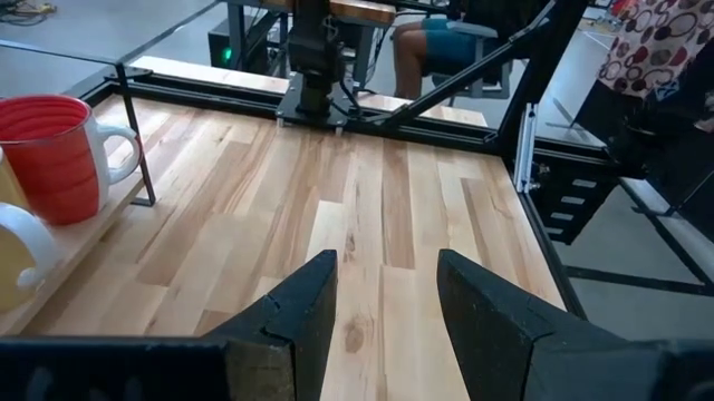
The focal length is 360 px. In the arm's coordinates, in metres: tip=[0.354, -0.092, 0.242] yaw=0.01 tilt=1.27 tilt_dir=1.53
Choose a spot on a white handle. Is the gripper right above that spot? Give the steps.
White handle: at (20, 223)
Going straight down, the gripper lands: below the image
Error right in the image ~ -0.215 m
Error up in the image ~ 0.100 m
Image right, in the arm's axes = (cos(yaw), sin(yaw)) = (cos(0.01), sin(0.01)) = (1.000, 0.010)
Image up, in the arm's axes = (-sin(yaw), cos(yaw)) = (-0.010, 1.000)
Move = error right * image right + error up * image up = -0.215 * (1.000, 0.010) + 0.100 * (-0.010, 1.000) = (-0.216, 0.098) m
Goal = tip + move = (0.354, -0.092) + (-0.216, 0.098) = (0.138, 0.006) m
Length of the move = sqrt((-0.216)**2 + 0.098**2) = 0.237 m
Lined up (within 0.02 m)? 0.237 >= 0.02, so no
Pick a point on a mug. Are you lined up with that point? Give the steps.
Mug: at (70, 176)
Going straight down, the gripper lands: below the image
Error right in the image ~ -0.251 m
Error up in the image ~ 0.193 m
Image right, in the arm's axes = (cos(yaw), sin(yaw)) = (cos(0.01), sin(0.01)) = (1.000, 0.010)
Image up, in the arm's axes = (-sin(yaw), cos(yaw)) = (-0.010, 1.000)
Move = error right * image right + error up * image up = -0.251 * (1.000, 0.010) + 0.193 * (-0.010, 1.000) = (-0.253, 0.190) m
Goal = tip + move = (0.354, -0.092) + (-0.253, 0.190) = (0.101, 0.098) m
Length of the move = sqrt((-0.253)**2 + 0.190**2) = 0.316 m
Lined up (within 0.02 m)? 0.316 >= 0.02, so no
